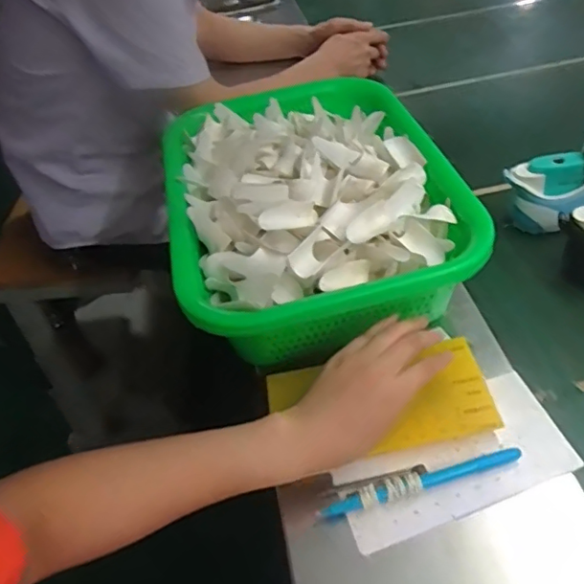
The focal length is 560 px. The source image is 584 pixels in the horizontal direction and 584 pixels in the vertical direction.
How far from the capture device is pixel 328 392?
462mm

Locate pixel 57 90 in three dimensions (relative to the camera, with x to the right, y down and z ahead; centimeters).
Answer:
(-35.5, -30.7, 83.8)

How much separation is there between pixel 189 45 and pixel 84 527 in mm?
678

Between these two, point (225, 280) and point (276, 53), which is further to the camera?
point (276, 53)

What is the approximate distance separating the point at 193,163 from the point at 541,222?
42.7 centimetres

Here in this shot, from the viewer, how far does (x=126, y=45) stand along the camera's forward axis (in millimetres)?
818

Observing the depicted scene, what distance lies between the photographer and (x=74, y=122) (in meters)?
0.865

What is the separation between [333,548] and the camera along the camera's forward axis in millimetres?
450

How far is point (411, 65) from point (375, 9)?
1066mm

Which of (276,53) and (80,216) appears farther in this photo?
(276,53)

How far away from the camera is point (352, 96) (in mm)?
692

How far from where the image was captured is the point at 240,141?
667mm

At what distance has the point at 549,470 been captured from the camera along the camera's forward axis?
0.465 m

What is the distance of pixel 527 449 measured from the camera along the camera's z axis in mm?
475

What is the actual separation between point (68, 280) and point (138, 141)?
29.5 centimetres

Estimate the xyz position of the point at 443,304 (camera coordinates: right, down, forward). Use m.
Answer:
(0.156, 0.012, 0.579)

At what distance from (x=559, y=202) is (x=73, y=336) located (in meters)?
1.009

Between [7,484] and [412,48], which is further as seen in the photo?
[412,48]

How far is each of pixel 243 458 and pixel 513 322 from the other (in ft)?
1.170

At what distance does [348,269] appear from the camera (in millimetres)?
511

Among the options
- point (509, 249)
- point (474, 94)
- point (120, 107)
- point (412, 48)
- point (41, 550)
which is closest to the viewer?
point (41, 550)

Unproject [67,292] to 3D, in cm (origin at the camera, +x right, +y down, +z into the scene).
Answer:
(-40.6, -0.3, 104.5)

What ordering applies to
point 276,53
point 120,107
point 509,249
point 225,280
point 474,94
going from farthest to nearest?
1. point 276,53
2. point 474,94
3. point 120,107
4. point 509,249
5. point 225,280
